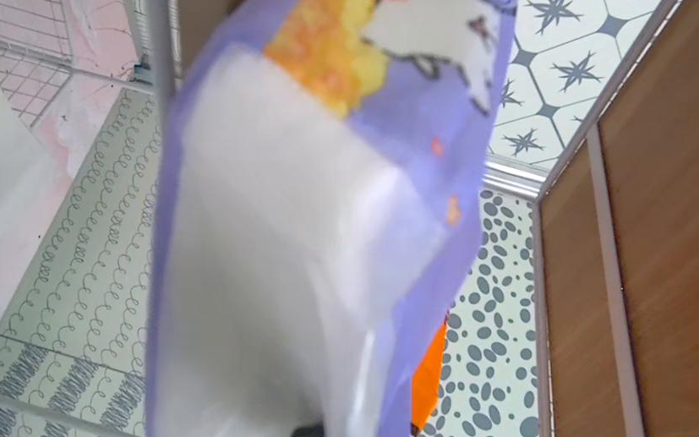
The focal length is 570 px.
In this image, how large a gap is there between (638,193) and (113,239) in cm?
57.2

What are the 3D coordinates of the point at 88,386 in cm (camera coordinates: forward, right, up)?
(60.2, -27.0, -15.8)

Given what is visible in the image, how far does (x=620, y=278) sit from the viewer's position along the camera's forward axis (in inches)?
10.49

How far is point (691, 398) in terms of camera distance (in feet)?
0.689

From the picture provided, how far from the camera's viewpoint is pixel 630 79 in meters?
0.297

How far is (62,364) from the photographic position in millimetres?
606

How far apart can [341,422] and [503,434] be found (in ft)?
2.017

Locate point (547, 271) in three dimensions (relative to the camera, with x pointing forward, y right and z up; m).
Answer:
(0.350, 0.117, -0.027)

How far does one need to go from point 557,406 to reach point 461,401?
1.164ft

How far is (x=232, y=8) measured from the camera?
0.257ft

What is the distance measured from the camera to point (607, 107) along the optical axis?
313mm

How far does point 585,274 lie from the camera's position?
0.985ft

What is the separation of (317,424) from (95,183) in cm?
68.0

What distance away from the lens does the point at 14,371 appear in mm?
598

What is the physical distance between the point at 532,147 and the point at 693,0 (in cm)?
47.7

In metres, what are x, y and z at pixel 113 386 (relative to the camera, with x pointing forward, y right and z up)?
(0.606, -0.245, -0.159)

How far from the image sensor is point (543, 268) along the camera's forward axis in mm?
357
